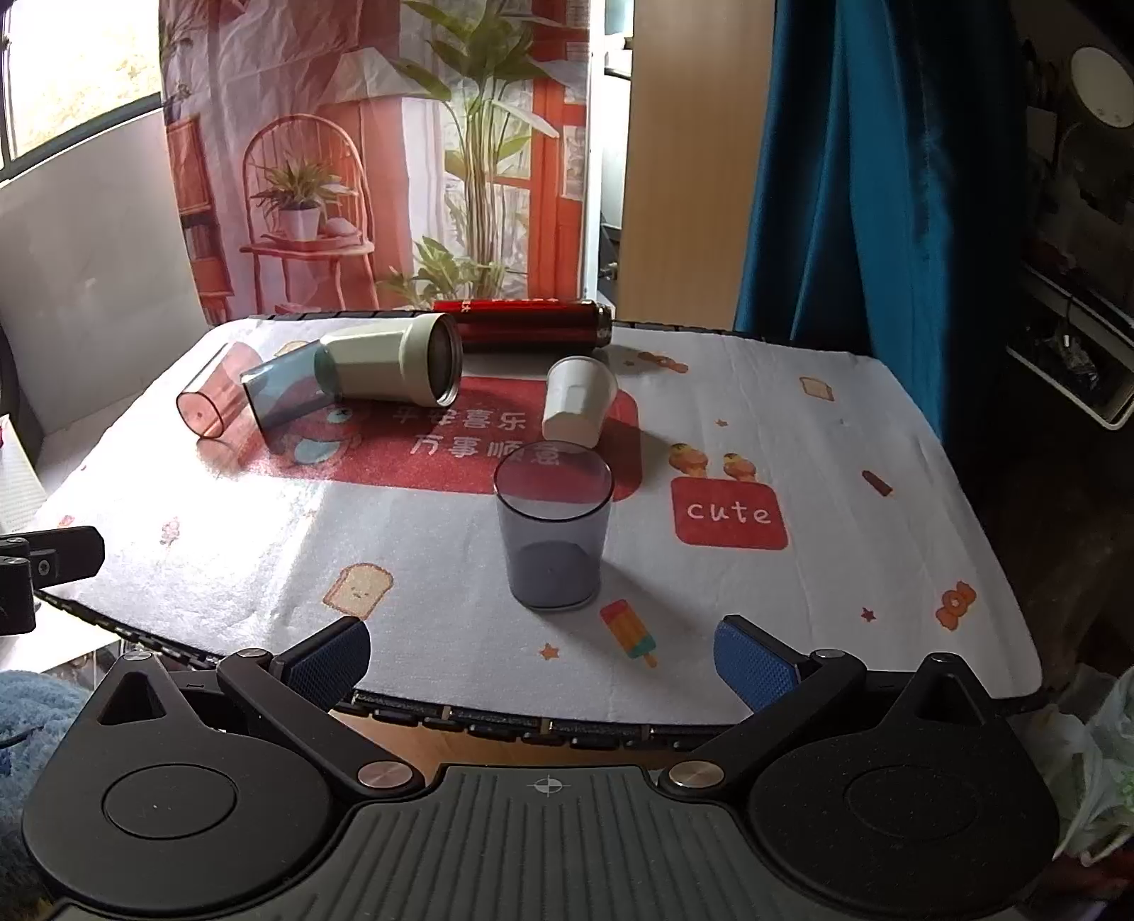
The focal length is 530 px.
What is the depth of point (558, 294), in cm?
100.8
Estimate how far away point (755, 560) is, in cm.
36.9
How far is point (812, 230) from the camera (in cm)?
55.3
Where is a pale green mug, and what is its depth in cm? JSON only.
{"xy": [394, 369], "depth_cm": 45.2}
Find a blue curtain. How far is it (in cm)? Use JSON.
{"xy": [851, 178], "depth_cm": 46.7}
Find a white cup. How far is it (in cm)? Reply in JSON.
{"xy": [578, 411], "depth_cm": 42.1}
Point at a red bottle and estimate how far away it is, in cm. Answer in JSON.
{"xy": [525, 323], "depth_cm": 55.0}
